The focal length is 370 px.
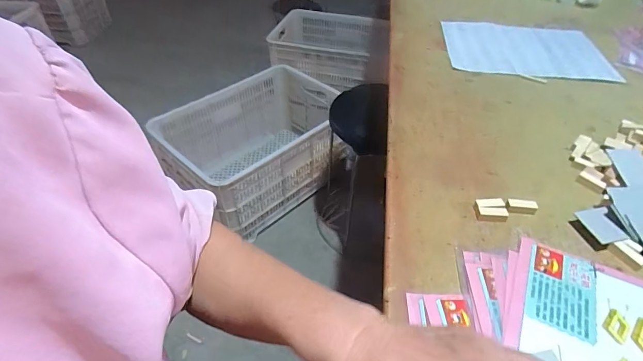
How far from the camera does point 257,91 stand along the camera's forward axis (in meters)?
1.579

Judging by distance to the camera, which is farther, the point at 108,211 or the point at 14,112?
the point at 108,211

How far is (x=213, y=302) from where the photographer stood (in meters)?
0.320

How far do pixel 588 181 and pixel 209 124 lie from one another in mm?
1287

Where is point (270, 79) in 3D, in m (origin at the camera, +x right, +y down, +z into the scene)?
(-0.218, -0.427, 1.578)

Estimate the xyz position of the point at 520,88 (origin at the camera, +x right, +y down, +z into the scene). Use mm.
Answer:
(327, -152, 613)

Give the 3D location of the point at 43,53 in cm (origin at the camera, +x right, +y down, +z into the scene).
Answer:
(-13.9, -6.4, 18.6)

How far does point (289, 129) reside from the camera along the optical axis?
1.782 metres

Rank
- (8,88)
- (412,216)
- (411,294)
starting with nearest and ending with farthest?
(8,88) < (411,294) < (412,216)

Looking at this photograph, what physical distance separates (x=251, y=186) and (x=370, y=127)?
1.360 feet

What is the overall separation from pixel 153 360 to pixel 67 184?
108 millimetres

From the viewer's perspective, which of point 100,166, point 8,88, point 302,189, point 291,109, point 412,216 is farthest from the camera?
point 291,109

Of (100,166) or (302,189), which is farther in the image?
(302,189)

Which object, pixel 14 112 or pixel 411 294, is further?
pixel 411 294

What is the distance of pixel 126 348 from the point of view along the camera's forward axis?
198 mm

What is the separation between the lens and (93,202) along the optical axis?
0.201 metres

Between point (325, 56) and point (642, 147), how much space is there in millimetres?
1466

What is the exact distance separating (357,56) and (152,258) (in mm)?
1651

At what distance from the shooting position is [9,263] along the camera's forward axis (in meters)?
0.157

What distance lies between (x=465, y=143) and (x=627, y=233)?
0.647 feet

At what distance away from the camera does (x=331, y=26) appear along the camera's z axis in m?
2.126

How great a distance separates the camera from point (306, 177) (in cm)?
141.1

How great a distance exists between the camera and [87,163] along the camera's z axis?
0.196 m
